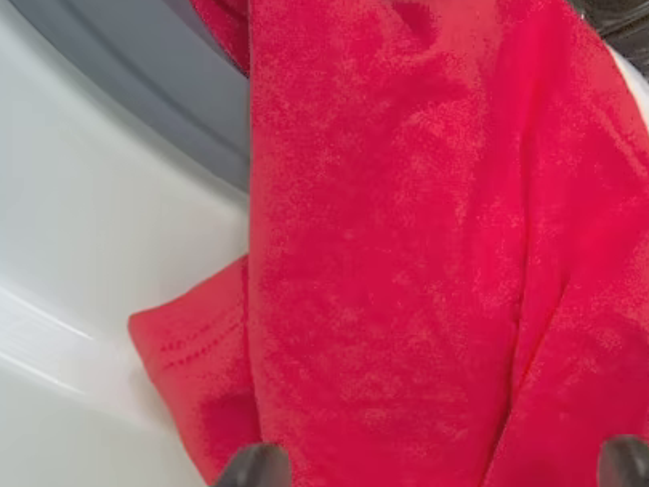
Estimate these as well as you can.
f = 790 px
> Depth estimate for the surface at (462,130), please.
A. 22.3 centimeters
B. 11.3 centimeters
A
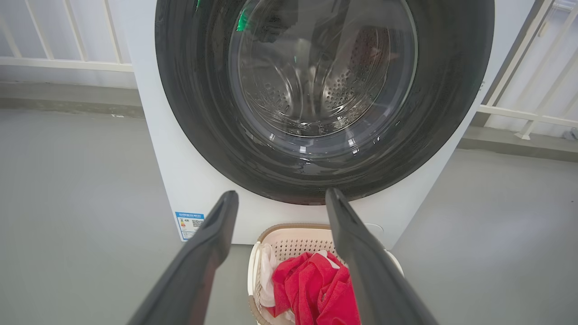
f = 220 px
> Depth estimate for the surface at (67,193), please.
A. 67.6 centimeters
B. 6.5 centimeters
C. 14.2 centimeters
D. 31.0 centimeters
A
